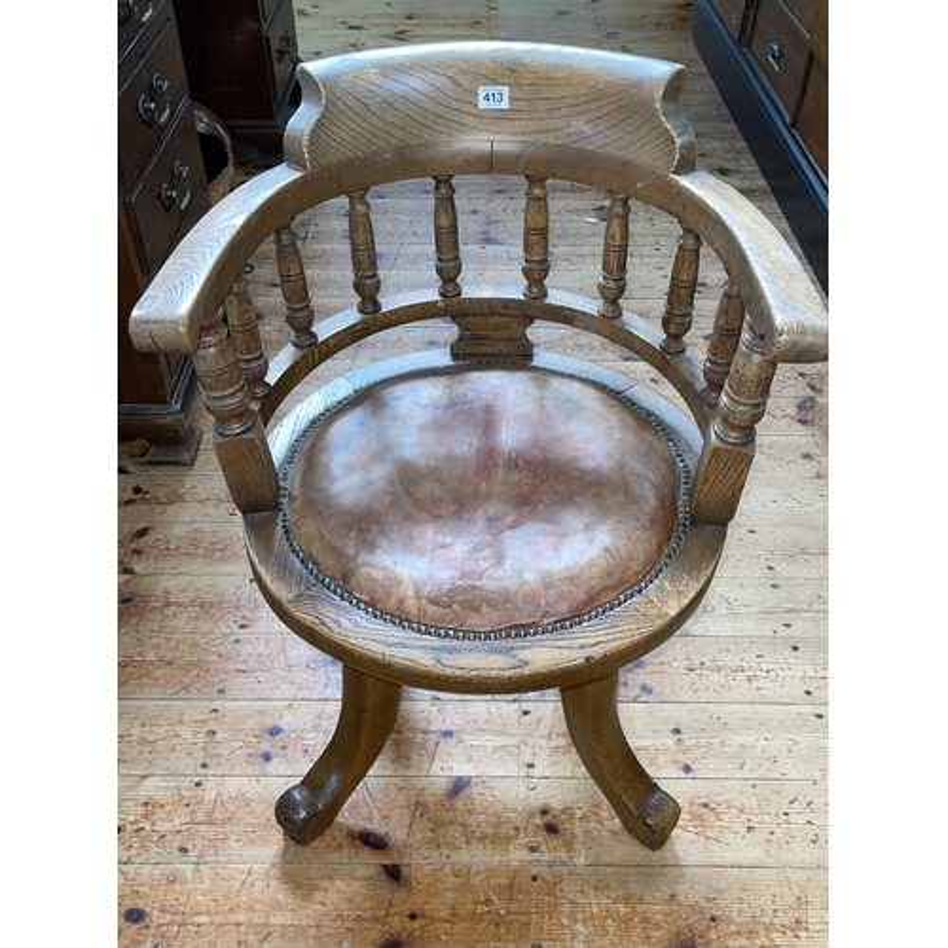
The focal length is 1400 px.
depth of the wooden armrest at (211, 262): 45.6 inches.
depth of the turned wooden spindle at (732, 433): 47.3 inches.
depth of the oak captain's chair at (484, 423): 53.5 inches.
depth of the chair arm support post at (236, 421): 48.2 inches.
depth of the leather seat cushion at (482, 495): 50.6 inches.
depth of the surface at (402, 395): 55.2 inches.
